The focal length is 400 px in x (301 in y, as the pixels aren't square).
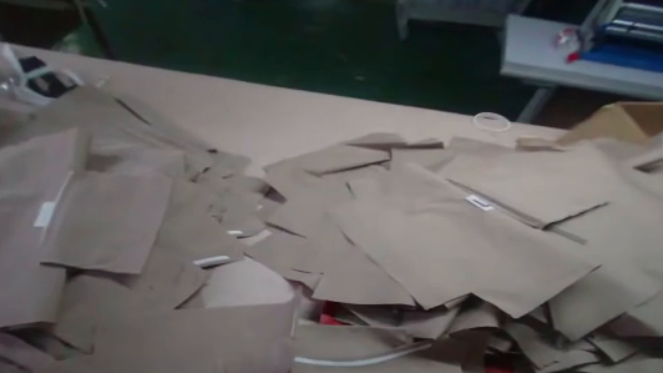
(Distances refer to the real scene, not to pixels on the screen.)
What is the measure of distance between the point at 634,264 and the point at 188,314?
0.669 metres

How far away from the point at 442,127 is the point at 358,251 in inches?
21.83

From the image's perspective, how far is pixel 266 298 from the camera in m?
0.599

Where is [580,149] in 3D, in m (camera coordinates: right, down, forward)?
(0.472, -0.082, 0.817)

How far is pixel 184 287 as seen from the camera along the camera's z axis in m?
0.602

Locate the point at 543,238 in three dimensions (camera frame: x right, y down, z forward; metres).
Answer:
(0.322, 0.105, 0.600)

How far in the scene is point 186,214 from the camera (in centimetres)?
68.5

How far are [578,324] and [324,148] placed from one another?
0.678m

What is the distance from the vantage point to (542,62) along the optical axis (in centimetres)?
160.4

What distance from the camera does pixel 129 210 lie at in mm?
647

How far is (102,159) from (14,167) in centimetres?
14.2

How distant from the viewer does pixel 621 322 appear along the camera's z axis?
51.2 centimetres

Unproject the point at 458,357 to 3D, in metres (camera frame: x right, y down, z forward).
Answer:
(0.183, 0.318, 0.500)

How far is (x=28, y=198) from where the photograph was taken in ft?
2.148

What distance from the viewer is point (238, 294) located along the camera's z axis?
607mm

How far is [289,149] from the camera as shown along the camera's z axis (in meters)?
0.936
